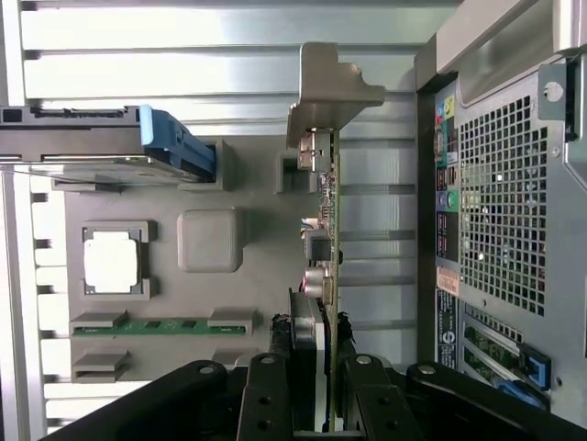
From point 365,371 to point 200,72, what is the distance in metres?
0.28

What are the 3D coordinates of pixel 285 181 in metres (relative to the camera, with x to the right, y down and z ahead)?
(-0.005, -0.033, 0.277)

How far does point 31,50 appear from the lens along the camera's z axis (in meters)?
0.30

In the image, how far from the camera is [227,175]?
28.0cm

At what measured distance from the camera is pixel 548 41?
0.16 metres

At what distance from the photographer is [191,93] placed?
0.31 meters

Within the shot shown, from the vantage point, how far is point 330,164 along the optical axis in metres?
0.13

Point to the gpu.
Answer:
(327, 220)

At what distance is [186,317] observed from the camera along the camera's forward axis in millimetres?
308

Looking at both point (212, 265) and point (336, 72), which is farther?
point (212, 265)

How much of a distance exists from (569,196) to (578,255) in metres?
0.03

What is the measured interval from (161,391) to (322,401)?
2.28 inches

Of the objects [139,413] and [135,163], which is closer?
[139,413]

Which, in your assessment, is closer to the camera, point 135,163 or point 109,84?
point 135,163

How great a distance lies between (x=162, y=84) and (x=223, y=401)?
0.28 m

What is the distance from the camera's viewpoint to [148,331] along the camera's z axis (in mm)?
285

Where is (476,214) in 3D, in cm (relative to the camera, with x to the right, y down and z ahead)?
(12.0, -0.7, 23.5)

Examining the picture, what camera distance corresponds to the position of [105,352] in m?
0.30
